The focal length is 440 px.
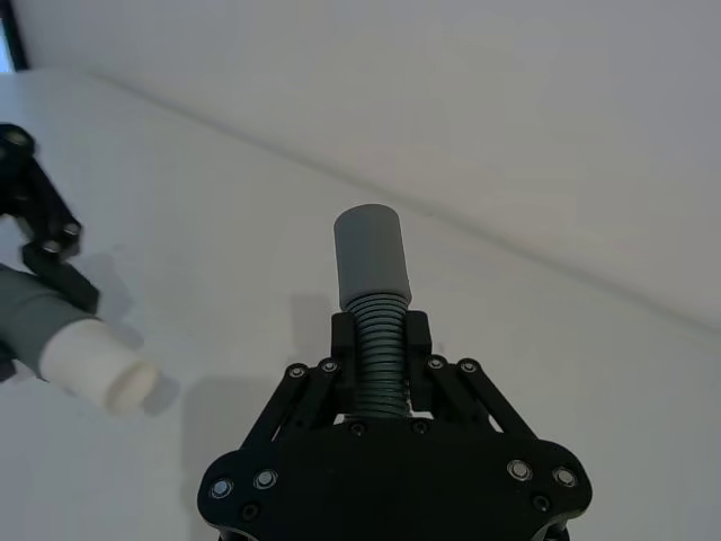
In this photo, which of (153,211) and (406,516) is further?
(153,211)

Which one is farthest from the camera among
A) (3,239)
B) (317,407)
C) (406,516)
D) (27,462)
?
(3,239)

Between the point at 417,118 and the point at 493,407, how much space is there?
37.1 cm

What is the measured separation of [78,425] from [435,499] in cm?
23.7

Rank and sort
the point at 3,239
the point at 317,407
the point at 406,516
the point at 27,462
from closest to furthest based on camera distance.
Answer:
the point at 406,516
the point at 317,407
the point at 27,462
the point at 3,239

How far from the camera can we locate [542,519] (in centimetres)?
9.7

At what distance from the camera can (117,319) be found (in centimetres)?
31.5

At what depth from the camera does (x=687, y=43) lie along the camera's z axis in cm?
32.1

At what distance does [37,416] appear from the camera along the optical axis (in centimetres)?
24.8

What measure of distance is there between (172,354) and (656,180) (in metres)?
0.416

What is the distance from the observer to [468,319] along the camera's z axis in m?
0.365

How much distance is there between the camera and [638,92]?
0.351m

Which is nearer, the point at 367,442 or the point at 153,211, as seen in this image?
the point at 367,442

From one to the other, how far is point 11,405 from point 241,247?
20.1 cm

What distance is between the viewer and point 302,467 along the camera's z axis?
10.5 centimetres

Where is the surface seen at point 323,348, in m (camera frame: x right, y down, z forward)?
(-0.028, 0.057, 0.321)

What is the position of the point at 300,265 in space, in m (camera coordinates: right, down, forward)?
(-0.055, -0.004, 0.389)

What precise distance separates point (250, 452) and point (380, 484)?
0.032m

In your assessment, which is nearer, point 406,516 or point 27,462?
point 406,516

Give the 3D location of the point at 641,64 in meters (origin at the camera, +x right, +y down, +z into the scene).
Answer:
(0.216, -0.160, 0.340)

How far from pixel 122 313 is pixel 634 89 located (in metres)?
0.432

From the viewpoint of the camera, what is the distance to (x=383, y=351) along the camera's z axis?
0.157m

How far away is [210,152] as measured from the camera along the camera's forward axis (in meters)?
0.512
